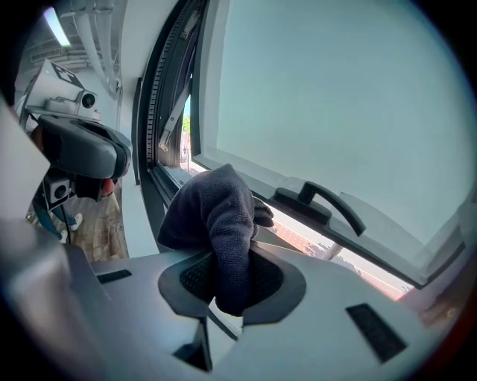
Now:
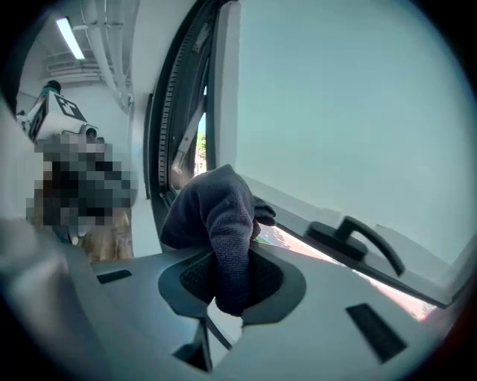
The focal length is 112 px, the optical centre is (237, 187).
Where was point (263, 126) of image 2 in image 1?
[239, 105]
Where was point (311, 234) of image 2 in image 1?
[277, 198]
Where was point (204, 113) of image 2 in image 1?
[189, 95]
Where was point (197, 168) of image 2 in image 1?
[182, 146]
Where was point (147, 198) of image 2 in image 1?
[137, 183]
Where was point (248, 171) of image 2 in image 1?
[227, 147]
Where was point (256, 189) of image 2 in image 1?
[234, 163]
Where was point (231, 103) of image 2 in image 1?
[213, 85]
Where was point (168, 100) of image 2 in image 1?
[156, 83]
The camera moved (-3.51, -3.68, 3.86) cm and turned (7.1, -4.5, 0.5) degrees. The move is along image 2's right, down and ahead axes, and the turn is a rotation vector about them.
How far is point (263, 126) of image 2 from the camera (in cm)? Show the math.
Match in image 1: (239, 105)
Lens distortion: too large to triangulate
Depth by eye ≈ 24.0 cm
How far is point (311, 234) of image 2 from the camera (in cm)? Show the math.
Match in image 1: (277, 198)
Lens distortion: too large to triangulate
Depth by eye ≈ 17.7 cm
